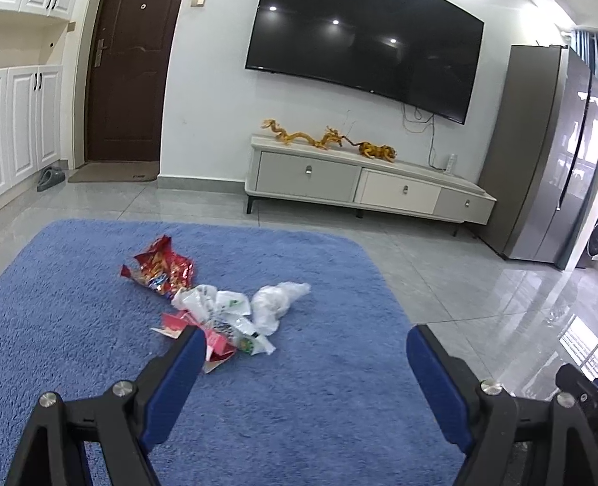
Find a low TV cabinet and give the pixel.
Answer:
(369,186)

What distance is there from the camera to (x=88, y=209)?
1.406 meters

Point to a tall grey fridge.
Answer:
[545, 155]

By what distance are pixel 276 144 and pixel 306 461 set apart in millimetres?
1523

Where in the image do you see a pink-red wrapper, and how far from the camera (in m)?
(216, 341), 0.241 m

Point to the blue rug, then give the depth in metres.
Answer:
[73,355], 0.208 metres

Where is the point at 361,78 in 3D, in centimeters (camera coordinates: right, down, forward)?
(37.6, -100.9, 156.7)

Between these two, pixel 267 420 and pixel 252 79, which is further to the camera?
pixel 252 79

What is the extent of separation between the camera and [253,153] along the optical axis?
4.894ft

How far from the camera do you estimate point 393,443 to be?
200mm

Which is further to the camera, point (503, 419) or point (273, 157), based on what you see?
point (273, 157)

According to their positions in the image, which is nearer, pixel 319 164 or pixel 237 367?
pixel 237 367

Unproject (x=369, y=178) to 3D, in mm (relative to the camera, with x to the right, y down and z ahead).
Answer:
(412, -379, 1667)

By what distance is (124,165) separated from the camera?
208.0cm

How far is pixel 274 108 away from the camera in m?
1.649

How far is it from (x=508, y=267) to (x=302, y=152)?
5.345 ft

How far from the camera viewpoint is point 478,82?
167.3 centimetres

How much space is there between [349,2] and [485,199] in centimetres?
166.7

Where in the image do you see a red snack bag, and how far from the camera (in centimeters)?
(161, 268), 30.5 centimeters

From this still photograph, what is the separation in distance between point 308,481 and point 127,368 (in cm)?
18.6

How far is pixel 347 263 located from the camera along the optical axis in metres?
0.447

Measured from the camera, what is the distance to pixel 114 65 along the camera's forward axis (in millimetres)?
1763
